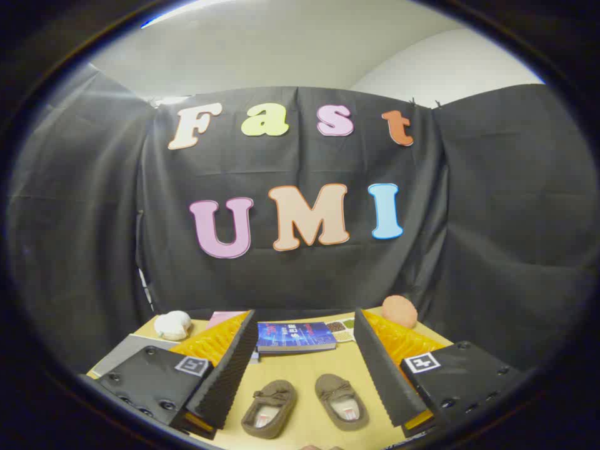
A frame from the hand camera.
**Question:** camera to the spot at (290, 352) distance pls
Don't use digits.
**Answer:** fifty-one centimetres

**Question:** At what distance from the camera does the spot at (322, 147) appear? Don't use digits.
**Answer:** ninety-six centimetres

**Question:** Work out how far the spot at (305, 198) is from the camera's viewpoint. Don't use digits.
**Answer:** ninety-four centimetres

**Question:** How far away does the spot at (374, 170) sit from the point where this was shot? Don't use digits.
**Answer:** ninety-nine centimetres

**Question:** At what distance from the camera does the spot at (322, 225) appear? Don't use digits.
**Answer:** ninety-five centimetres

**Question:** Find the distance between the spot at (262, 196) and the camera. Don't use digits.
**Answer:** ninety-three centimetres

